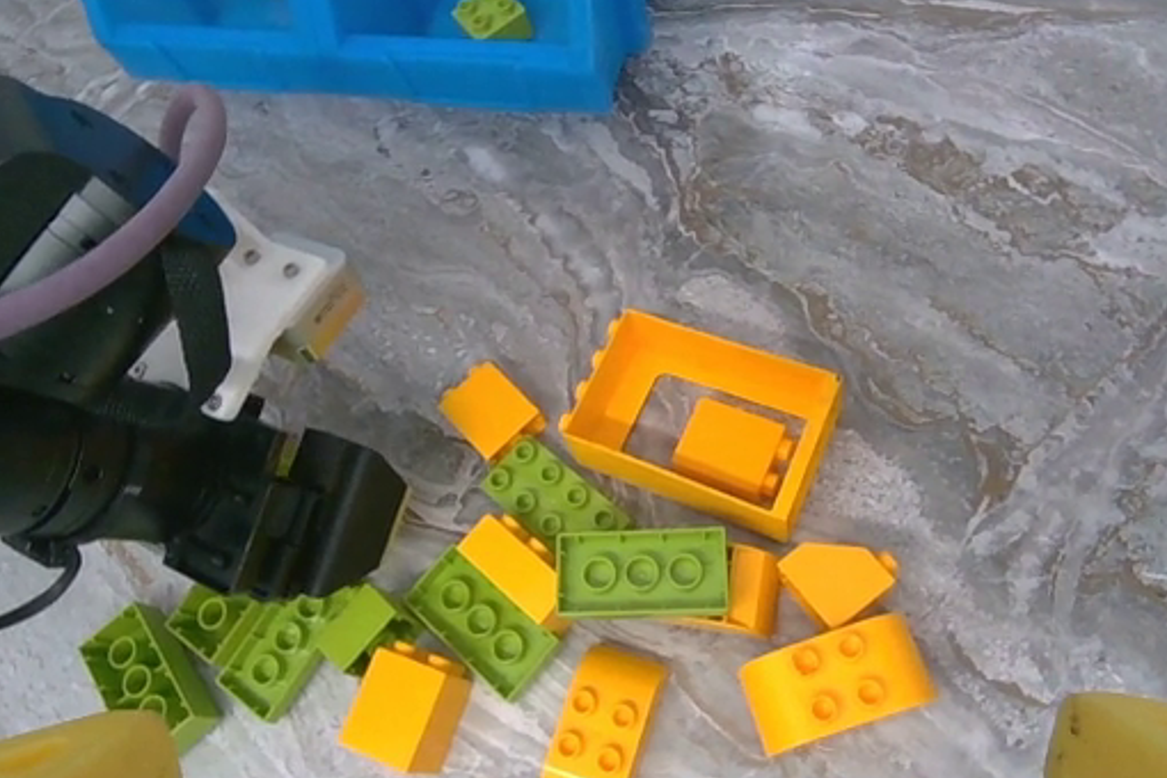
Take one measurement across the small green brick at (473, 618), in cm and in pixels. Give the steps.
True span ≈ 6.5 cm
Edge pixels: (423, 575), (536, 672)
Span in pixels = √((536 − 423)² + (672 − 575)²) = 149 px
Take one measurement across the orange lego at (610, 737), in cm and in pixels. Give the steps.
True span ≈ 3.3 cm
Edge pixels: (558, 720), (642, 749)
Span in pixels = √((642 − 558)² + (749 − 720)²) = 89 px
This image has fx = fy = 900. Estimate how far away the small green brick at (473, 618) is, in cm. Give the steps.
Depth = focal length × true span / span in pixels = 900 × 6.5 / 149 = 39.3 cm
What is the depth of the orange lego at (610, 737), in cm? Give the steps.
Depth = focal length × true span / span in pixels = 900 × 3.3 / 89 = 33.4 cm
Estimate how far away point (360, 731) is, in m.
0.337
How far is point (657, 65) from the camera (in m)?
0.476
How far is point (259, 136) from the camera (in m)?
0.523
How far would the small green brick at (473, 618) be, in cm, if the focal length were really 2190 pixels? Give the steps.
Depth = focal length × true span / span in pixels = 2190 × 6.5 / 149 = 95.5 cm
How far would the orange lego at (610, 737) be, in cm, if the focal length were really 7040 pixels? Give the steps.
Depth = focal length × true span / span in pixels = 7040 × 3.3 / 89 = 261.0 cm
